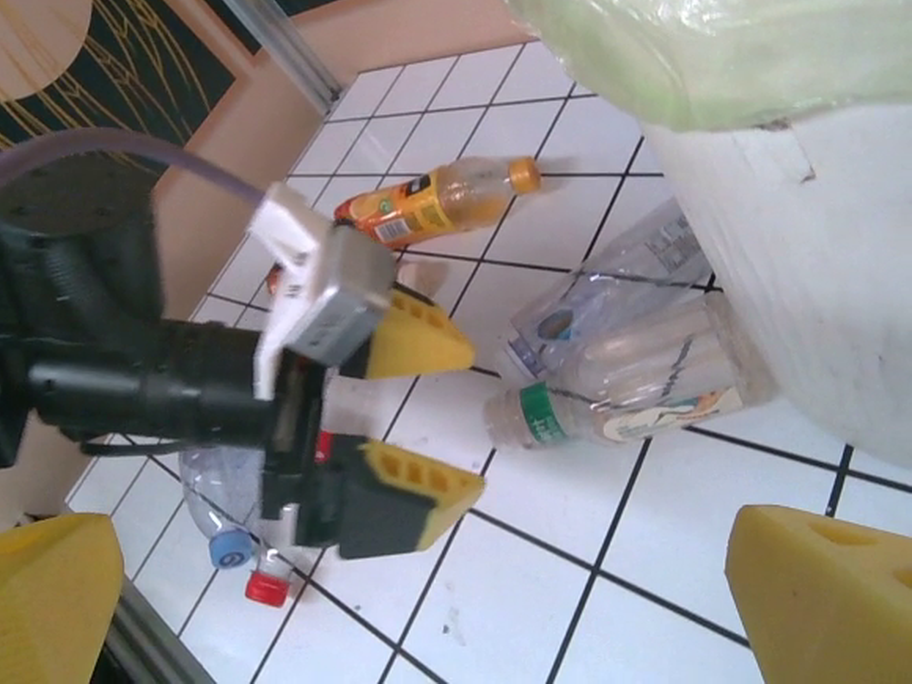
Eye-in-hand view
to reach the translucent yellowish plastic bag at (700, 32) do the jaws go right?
yes
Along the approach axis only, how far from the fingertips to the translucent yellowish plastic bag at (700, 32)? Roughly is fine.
77 mm
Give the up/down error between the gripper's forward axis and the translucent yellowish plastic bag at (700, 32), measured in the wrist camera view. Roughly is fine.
67 mm up
